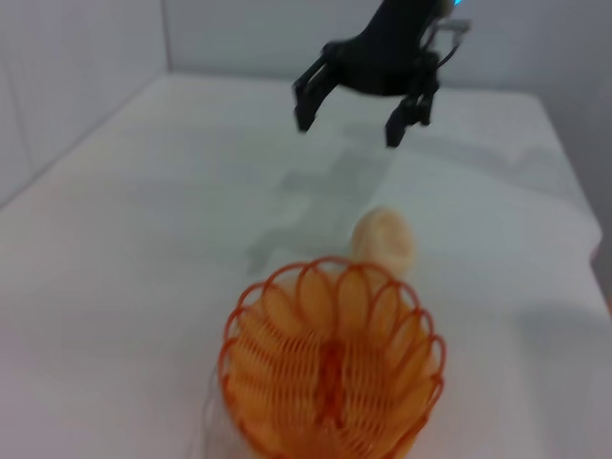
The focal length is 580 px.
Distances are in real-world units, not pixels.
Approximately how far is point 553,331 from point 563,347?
0.02 meters

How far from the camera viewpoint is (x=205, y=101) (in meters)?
0.84

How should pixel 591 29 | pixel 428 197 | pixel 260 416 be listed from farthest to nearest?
1. pixel 591 29
2. pixel 428 197
3. pixel 260 416

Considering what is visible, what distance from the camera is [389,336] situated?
40.9cm

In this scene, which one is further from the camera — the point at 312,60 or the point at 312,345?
the point at 312,60

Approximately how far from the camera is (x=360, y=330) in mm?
422

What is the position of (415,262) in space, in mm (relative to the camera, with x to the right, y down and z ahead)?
(103, 27, 518)

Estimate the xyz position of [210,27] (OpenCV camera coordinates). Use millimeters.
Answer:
(-133, -309, 882)

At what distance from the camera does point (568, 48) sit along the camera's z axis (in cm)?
80.7

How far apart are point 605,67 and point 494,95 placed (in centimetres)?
14.7

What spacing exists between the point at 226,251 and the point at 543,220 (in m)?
0.31

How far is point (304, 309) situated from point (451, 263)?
0.16 meters

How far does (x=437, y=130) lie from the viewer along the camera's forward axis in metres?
0.76

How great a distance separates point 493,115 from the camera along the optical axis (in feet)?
2.64

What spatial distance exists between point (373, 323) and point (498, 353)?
9.3cm

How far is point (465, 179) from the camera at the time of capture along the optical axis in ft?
2.13

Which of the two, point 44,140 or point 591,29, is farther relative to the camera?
point 591,29

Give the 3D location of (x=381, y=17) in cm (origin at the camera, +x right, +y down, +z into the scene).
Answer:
(6.2, -16.2, 44.3)

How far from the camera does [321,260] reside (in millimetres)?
437

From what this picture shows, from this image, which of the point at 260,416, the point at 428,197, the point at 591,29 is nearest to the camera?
the point at 260,416

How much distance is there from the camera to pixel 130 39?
791mm

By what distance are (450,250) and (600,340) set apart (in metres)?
0.14

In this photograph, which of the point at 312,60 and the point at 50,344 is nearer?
the point at 50,344
